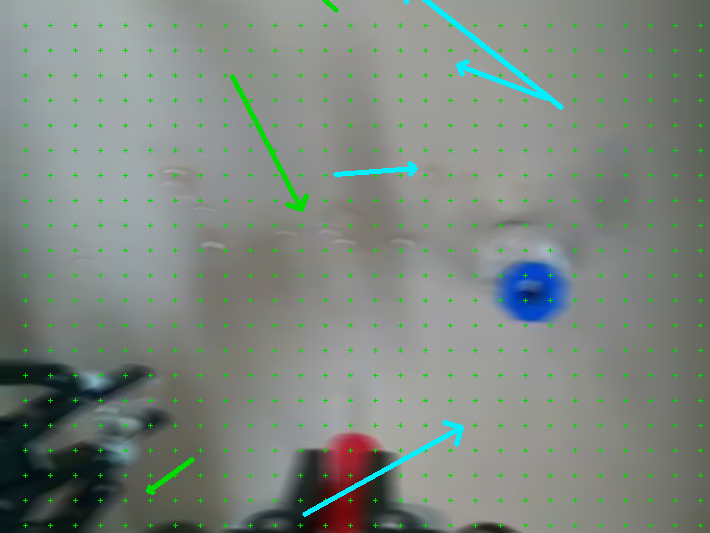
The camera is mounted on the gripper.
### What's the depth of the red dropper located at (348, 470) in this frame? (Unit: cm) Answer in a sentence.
Looking through the camera, the red dropper located at (348, 470) is about 14.6 centimeters away.

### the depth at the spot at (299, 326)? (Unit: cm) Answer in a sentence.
Seen from the camera, the spot at (299, 326) lies at a depth of 45.9 centimeters.

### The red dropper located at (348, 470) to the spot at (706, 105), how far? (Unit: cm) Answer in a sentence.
The actual distance between the red dropper located at (348, 470) and the spot at (706, 105) is close to 36.1 centimeters.

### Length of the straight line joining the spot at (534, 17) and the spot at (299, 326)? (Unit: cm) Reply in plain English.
Straight-line distance, the spot at (534, 17) to the spot at (299, 326): 29.5 centimeters.

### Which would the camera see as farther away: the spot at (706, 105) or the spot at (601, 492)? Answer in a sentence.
Of the spot at (706, 105) and the spot at (601, 492), the one with the larger depth is the spot at (601, 492).

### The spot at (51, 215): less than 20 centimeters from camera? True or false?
false

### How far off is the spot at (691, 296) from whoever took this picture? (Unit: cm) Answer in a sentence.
Judging by eye, the spot at (691, 296) is 38.3 centimeters from the camera.

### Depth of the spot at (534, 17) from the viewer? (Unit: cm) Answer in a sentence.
The distance between the camera and the spot at (534, 17) comes out to 37.1 centimeters.

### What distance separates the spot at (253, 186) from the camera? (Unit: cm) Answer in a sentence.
The spot at (253, 186) lies at roughly 44.3 centimeters from the camera.

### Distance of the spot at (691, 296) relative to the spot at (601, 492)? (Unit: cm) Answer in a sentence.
A string stretched from the spot at (601, 492) to the spot at (691, 296) would measure 17.7 centimeters.

